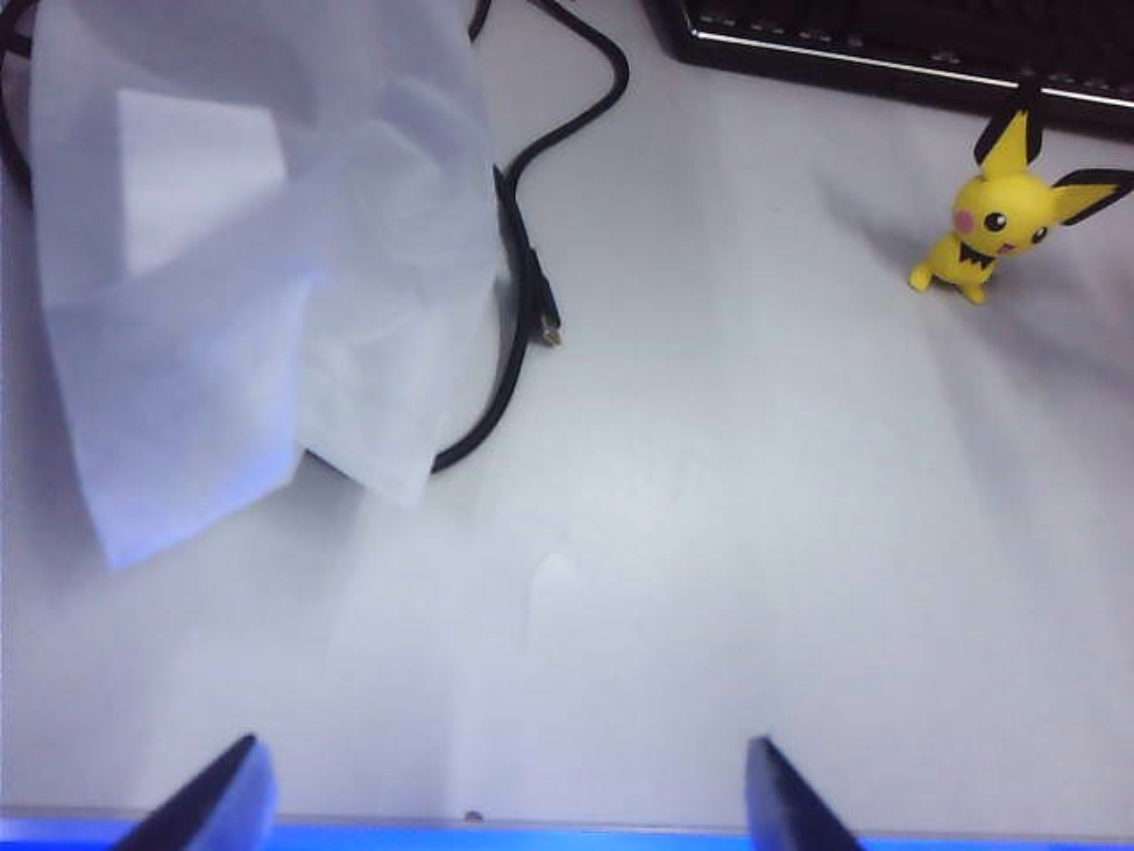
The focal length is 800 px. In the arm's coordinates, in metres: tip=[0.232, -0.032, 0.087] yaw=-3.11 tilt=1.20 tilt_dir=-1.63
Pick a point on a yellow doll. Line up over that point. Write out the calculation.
Yellow doll: at (1005, 208)
Going straight down, the gripper lands: below the picture
Gap right in the picture ≈ 0.160 m
Gap up in the picture ≈ 0.203 m
Picture right, in the arm's axes = (cos(yaw), sin(yaw)) = (cos(-3.11), sin(-3.11)) = (-1.000, -0.032)
Picture up, in the arm's axes = (-sin(yaw), cos(yaw)) = (0.032, -1.000)
Move = gap right × picture right + gap up × picture up = 0.160 × (-1.000, -0.032) + 0.203 × (0.032, -1.000) = (-0.154, -0.208) m
New position = tip + move = (0.232, -0.032) + (-0.154, -0.208) = (0.078, -0.240) m
Distance to move = √((-0.154)² + (-0.208)²) = 0.259 m
Lined up before the move (within 0.02 m)? 0.259 ≥ 0.02, so no
